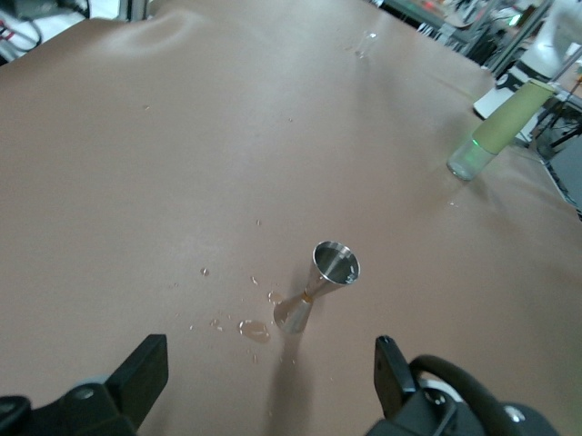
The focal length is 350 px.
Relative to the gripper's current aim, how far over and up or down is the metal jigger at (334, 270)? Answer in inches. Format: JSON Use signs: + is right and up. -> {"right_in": 1.9, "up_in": 0.0}
